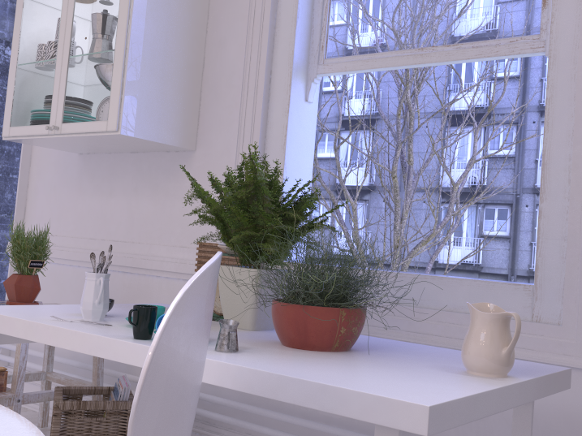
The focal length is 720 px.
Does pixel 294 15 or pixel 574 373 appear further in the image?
pixel 294 15

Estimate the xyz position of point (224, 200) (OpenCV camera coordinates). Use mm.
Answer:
(-183, -50, 2007)

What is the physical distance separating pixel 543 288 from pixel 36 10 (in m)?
2.42

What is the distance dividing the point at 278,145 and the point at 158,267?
76 cm

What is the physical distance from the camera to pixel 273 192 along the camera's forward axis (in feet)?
6.77

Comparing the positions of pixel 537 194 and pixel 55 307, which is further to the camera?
pixel 537 194

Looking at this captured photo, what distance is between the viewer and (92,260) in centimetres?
205

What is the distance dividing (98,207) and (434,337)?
1.84 metres

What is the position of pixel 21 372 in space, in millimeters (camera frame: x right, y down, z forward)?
(-985, 565, 2722)

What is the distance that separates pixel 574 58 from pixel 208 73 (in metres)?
1.53

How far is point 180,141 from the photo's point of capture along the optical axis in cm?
299

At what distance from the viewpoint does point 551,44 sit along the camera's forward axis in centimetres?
215

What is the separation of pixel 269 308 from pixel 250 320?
0.07 m

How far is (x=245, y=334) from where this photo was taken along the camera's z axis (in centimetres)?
193

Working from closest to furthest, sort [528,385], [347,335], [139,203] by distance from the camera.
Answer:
[528,385]
[347,335]
[139,203]

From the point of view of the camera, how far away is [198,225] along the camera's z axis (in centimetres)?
301

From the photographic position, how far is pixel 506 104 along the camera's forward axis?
571cm

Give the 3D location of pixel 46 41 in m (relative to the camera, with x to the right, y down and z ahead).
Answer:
(-1.03, -0.75, 3.11)

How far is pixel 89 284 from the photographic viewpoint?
6.53 feet

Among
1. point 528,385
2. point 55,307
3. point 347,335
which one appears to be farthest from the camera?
point 55,307

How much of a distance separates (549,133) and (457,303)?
23.8 inches

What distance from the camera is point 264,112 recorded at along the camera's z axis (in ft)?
9.36

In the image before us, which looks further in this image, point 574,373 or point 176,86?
point 176,86
